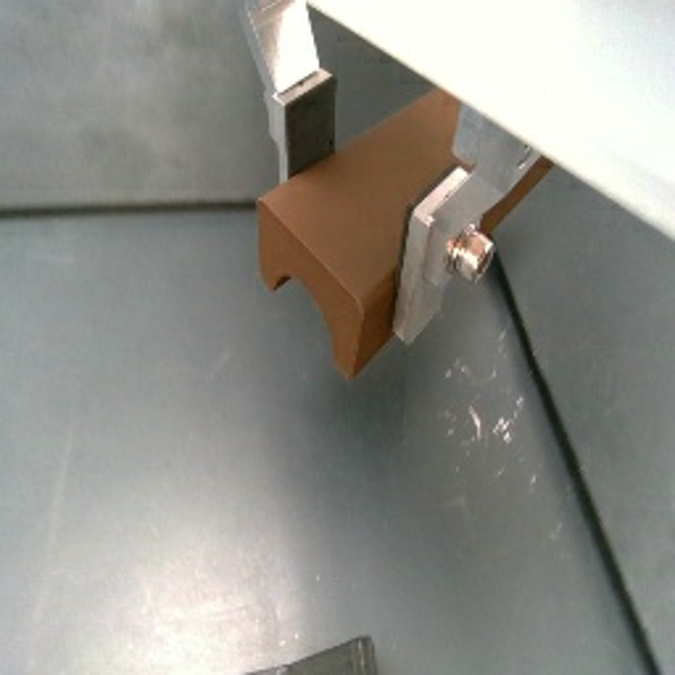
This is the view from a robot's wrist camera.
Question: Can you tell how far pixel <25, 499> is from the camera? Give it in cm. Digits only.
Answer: 18.7

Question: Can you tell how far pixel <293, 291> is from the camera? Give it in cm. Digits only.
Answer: 25.3

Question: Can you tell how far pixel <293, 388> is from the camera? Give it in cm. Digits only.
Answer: 22.3

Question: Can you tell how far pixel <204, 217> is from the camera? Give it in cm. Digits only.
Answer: 27.6

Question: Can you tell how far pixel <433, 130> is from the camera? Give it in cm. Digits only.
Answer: 17.4

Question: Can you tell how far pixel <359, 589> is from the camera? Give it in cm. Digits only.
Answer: 18.0

